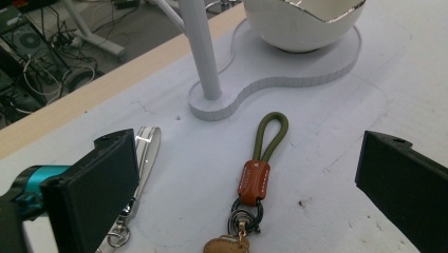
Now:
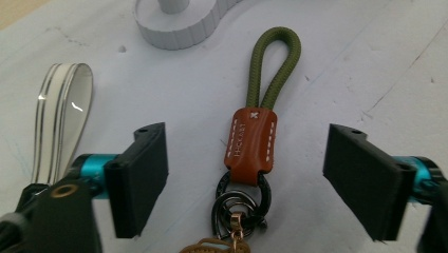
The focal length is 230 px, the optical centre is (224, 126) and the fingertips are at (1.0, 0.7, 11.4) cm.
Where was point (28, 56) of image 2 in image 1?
[120, 118]
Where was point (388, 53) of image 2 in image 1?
[343, 132]
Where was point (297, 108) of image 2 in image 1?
[284, 162]
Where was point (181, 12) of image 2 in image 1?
[216, 99]
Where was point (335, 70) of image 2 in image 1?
[309, 140]
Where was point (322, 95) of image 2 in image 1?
[300, 155]
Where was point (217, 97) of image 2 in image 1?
[235, 152]
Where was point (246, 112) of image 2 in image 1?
[252, 163]
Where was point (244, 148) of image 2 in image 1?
[249, 184]
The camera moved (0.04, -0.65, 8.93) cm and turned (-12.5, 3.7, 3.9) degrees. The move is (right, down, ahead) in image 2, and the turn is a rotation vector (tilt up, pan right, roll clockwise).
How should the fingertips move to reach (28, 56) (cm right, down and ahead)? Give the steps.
Same point in image 1: (120, 118)
Lens distortion: small
With the camera's turn undone = (120, 118) rotated by (12.5, -3.7, -3.9) degrees = (96, 74)
Shift in x = 96 - 28 = 68 px
Pixels from centre = 96 - 224 = -128 px
Depth = (focal length * move right - pixels from centre * move ahead) / shift = (230 * 0.04 - (-128) * 8.93) / 68 = (9.2 - (-1143.04)) / 68 = 1152.24 / 68 = 16.9 cm
Right of the camera ≈ -14.6 cm
Down from the camera ≈ -5.2 cm
Offset = (right, down, depth) - fingertips = (-14.6, -5.2, 16.9) - (1.0, 0.7, 11.4) = (-15.6, -5.9, 5.5) cm
Between the fingers? no
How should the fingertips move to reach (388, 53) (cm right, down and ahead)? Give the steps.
Same point in image 1: (343, 132)
Lens distortion: small
With the camera's turn undone = (343, 132) rotated by (12.5, -3.7, -3.9) degrees = (325, 74)
Shift in x = 325 - 388 = -63 px
Pixels from centre = 325 - 224 = 101 px
Depth = (focal length * move right - pixels from centre * move ahead) / shift = (230 * 0.04 - 101 * 8.93) / (-63) = (9.2 - 901.93) / (-63) = -892.73 / (-63) = 14.2 cm
Right of the camera = (x - centre x) * depth / focal length = (388 - 224) * 14.2 / 230 = 10.1 cm
Down from the camera = (y - centre y) * depth / focal length = (53 - 126) * 14.2 / 230 = -4.5 cm
Offset = (right, down, depth) - fingertips = (10.1, -4.5, 14.2) - (1.0, 0.7, 11.4) = (9.1, -5.2, 2.8) cm
Between the fingers? no
